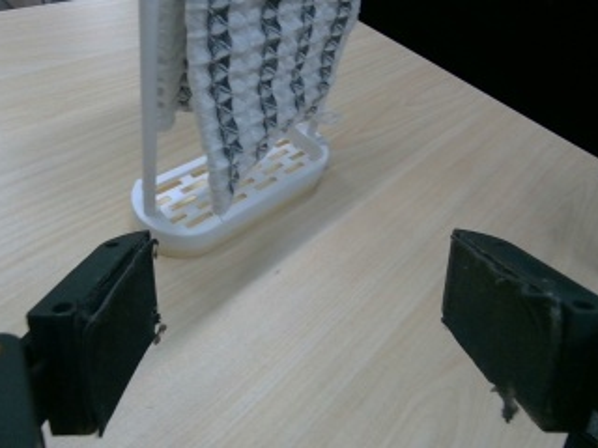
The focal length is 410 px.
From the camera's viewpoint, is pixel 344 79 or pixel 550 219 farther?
pixel 344 79

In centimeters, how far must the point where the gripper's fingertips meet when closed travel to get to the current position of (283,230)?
18.3

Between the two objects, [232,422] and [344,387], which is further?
[344,387]

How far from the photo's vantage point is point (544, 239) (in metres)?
0.37

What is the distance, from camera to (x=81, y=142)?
0.988ft

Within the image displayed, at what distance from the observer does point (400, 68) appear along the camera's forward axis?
519mm

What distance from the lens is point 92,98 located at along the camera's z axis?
0.34 m

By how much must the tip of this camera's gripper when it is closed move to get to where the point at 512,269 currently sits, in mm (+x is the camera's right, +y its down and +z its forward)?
(39, 1, -35)

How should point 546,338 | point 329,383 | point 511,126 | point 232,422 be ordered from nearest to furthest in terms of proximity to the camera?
point 546,338 → point 232,422 → point 329,383 → point 511,126

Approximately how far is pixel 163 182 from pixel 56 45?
8.85 inches

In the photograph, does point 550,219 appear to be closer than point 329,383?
No

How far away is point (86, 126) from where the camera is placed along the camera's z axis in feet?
1.03

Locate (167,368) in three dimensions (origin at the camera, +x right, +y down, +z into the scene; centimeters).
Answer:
(-7.1, 7.8, 21.2)

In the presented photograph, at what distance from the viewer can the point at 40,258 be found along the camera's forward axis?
0.23 m

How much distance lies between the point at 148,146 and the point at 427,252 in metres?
0.22

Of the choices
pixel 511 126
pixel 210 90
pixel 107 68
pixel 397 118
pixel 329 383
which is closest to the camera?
pixel 210 90

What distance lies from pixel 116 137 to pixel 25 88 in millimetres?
97

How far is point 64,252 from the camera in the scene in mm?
238

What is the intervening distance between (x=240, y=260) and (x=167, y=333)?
0.224 ft

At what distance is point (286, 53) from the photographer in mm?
206

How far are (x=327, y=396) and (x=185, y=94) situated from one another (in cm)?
17.8

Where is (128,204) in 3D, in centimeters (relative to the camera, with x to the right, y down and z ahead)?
(-12.0, -1.4, 27.5)

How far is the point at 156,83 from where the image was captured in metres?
0.17

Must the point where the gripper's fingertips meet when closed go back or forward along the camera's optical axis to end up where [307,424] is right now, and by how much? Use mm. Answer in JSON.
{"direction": "forward", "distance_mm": 99}

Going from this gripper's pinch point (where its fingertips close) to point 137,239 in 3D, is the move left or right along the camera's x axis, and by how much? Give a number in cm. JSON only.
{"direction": "left", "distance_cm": 3.8}

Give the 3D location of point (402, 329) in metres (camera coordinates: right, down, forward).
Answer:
(0.066, 0.068, 0.266)
